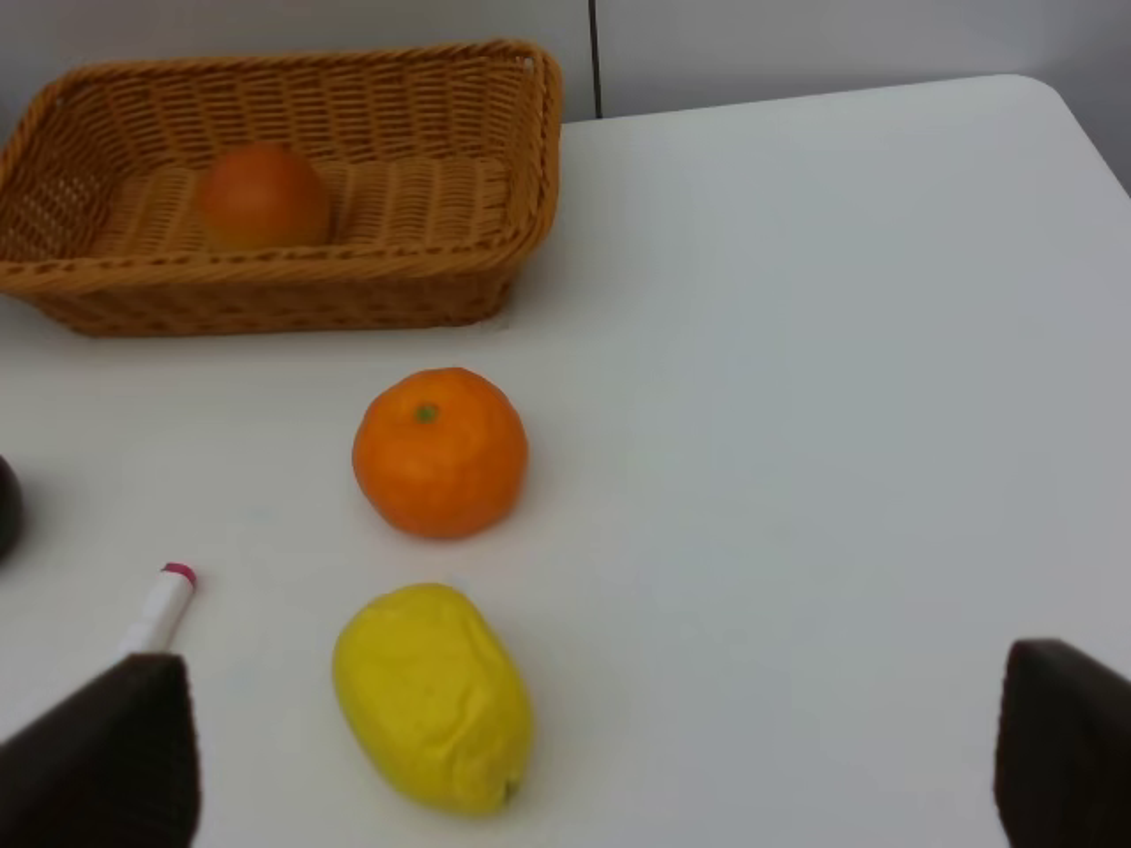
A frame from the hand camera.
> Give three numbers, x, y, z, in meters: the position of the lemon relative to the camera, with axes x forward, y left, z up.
[0.346, 0.041, -0.085]
